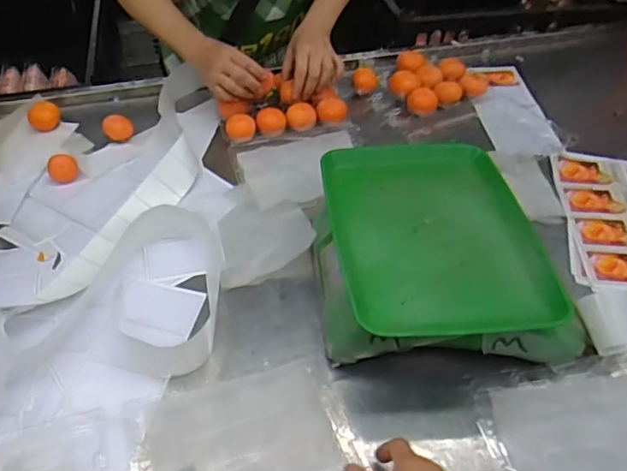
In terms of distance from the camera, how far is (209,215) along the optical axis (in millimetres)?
823

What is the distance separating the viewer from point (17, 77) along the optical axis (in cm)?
121.2

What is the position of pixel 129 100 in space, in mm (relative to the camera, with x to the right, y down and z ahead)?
(-350, -256, 1025)

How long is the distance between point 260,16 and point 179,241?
0.542 metres

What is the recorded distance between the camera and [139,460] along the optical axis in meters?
0.554

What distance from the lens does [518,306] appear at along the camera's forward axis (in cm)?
59.1

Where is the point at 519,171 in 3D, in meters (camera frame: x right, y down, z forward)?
(0.326, -0.101, 0.933)

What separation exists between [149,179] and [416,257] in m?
0.429

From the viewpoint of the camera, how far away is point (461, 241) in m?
0.663

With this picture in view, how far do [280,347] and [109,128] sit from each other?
1.701ft

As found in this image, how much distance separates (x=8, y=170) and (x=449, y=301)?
0.719 metres

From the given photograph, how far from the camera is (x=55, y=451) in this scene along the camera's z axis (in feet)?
1.808

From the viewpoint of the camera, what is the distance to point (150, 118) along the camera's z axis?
0.994 metres

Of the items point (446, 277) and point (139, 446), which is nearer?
point (139, 446)

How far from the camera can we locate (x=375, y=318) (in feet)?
1.882

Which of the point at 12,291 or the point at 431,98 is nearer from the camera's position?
the point at 12,291

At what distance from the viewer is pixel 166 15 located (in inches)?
36.85

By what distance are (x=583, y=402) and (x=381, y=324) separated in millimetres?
260

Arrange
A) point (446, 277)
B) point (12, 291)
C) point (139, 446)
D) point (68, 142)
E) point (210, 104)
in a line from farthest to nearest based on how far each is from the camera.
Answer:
point (210, 104) → point (68, 142) → point (12, 291) → point (446, 277) → point (139, 446)

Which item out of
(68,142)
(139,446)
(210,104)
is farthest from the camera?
(210,104)

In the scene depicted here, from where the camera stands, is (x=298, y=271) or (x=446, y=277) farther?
(x=298, y=271)

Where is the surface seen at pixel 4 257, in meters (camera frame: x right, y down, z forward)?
(-0.438, 0.031, 0.741)

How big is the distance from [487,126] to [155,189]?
591 mm
